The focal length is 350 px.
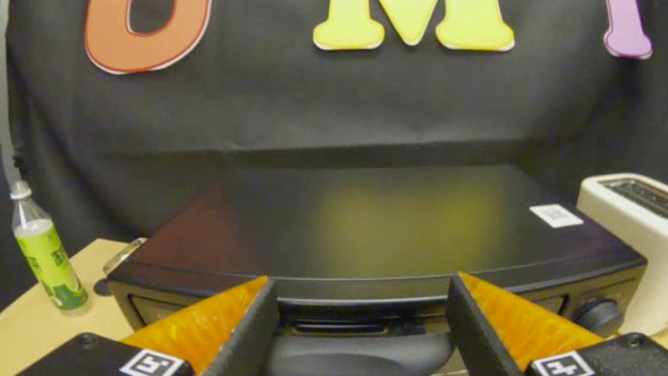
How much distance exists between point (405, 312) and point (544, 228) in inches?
4.73

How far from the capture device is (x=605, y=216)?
300mm

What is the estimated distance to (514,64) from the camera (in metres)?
0.492

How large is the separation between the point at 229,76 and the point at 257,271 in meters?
0.426

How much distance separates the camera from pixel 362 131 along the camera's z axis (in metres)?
0.516

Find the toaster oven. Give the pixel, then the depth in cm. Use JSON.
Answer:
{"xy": [369, 226], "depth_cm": 22.5}

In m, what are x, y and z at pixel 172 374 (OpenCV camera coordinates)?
(-0.043, 0.056, 0.071)

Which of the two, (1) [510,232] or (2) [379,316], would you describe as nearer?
(2) [379,316]

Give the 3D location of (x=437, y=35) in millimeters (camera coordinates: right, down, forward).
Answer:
(162, -277, 491)

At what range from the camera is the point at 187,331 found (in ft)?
0.338

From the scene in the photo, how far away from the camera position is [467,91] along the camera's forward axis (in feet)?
1.654

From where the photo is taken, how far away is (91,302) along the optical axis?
0.381 metres

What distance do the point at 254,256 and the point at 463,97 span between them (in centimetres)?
44.9

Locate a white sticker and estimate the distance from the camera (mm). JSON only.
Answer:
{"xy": [556, 215], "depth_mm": 213}

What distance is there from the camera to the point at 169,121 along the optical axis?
51.6 cm

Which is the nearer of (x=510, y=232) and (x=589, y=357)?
(x=589, y=357)

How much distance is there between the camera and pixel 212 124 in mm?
517

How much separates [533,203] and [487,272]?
10.8cm

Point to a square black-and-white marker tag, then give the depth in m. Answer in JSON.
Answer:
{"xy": [153, 366], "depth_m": 0.072}

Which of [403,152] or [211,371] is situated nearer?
[211,371]

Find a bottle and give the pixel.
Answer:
[48, 251]
